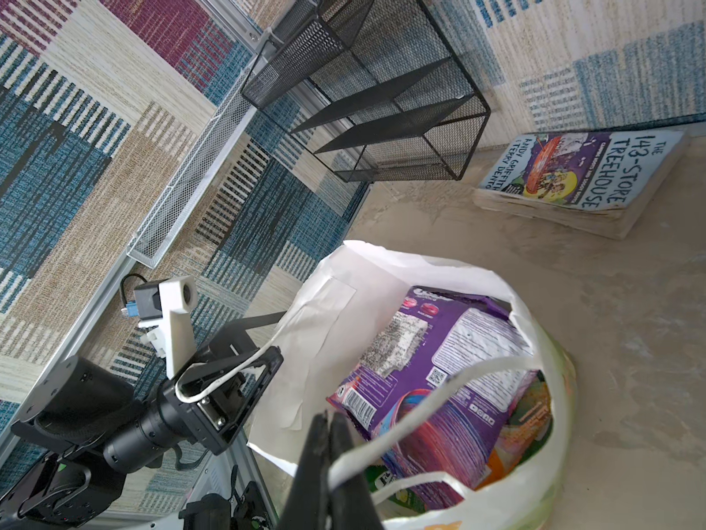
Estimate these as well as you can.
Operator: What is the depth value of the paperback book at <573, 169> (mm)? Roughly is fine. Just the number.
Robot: 422
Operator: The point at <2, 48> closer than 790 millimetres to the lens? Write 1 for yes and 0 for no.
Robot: 1
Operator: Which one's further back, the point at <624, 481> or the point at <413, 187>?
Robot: point at <413, 187>
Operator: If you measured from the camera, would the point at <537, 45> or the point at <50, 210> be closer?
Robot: point at <537, 45>
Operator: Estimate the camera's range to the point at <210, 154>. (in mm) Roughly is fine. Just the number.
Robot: 608
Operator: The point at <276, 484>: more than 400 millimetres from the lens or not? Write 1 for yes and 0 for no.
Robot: 1
